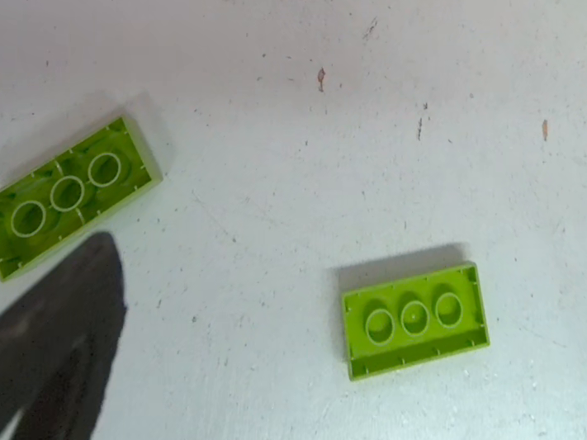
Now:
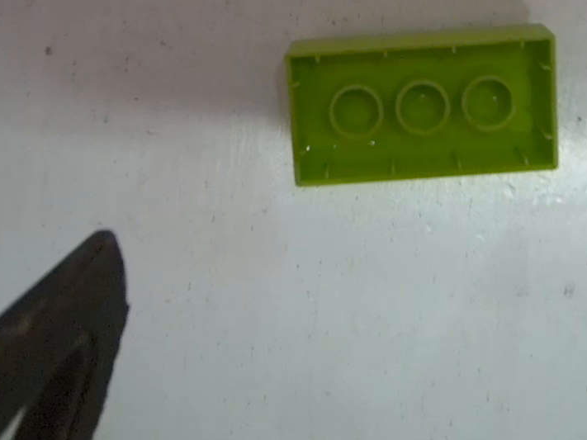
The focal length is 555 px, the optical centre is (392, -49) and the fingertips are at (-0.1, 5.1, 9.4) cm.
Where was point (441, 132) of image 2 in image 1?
[426, 333]
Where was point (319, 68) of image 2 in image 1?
[358, 299]
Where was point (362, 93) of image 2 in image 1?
[382, 314]
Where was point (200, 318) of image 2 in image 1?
out of view
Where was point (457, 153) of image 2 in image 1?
[435, 345]
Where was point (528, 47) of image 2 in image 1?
[465, 272]
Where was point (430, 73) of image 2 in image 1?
[417, 295]
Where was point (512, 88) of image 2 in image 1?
[460, 299]
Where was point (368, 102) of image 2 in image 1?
[386, 319]
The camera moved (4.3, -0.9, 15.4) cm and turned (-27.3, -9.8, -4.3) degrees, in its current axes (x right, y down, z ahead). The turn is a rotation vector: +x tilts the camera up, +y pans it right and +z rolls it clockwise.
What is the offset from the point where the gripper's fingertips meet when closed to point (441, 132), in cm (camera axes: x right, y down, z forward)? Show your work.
Same point in image 1: (426, 333)
Lens distortion: small, but non-square pixels can throw off triangulation
Estimated depth ≈ 13.6 cm
Right of the camera ≈ 1.2 cm
Down from the camera ≈ 4.2 cm
From the fingertips = (right, down, depth) - fingertips = (1.2, 4.2, 13.6) - (-0.1, 5.1, 9.4) = (1.3, -0.9, 4.2) cm
Between the fingers? no
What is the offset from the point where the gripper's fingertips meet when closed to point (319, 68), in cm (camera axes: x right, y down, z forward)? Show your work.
Same point in image 1: (358, 299)
Lens distortion: small
Without the rotation = (358, 299) rotated by (27.3, 9.8, 4.3) degrees = (440, -2)
Disparity in x = 440 - 319 = 121 px
Pixels from centre = 440 - 392 = 48 px
Depth = (focal length · move right - pixels from centre · move ahead) / disparity = (555 · 4.3 - 48 · 15.4) / 121 = (2386.5 - 739.2) / 121 = 1647.3 / 121 = 13.6 cm
Right of the camera ≈ -1.8 cm
Down from the camera ≈ 2.7 cm
From the fingertips = (right, down, depth) - fingertips = (-1.8, 2.7, 13.6) - (-0.1, 5.1, 9.4) = (-1.7, -2.4, 4.2) cm
Between the fingers? no
